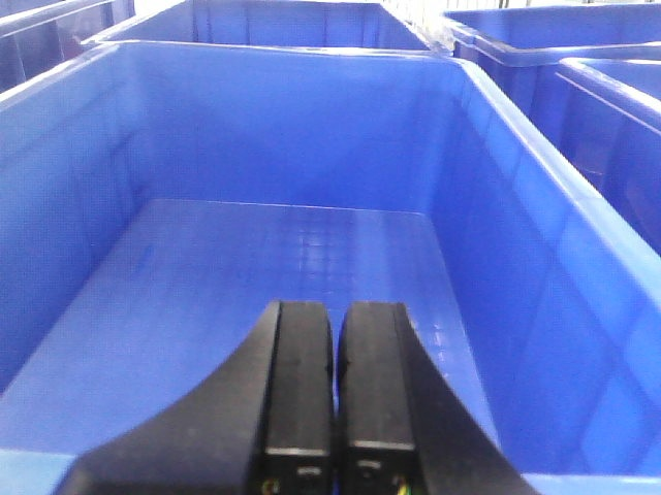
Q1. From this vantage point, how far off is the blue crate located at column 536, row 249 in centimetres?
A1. Around 26.6 cm.

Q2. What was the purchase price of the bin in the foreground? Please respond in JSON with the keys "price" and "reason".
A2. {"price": null, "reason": "The price cannot be determined from a photo."}

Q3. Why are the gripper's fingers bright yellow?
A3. They are black, not yellow.

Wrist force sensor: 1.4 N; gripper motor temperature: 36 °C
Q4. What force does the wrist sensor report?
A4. 1.4 N

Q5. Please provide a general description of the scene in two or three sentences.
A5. The camera looks down into an open blue bin whose interior appears to be empty. Black gripper fingers extend into view from the bottom edge of the photo. Further blue bins are partly visible behind it and to the right.

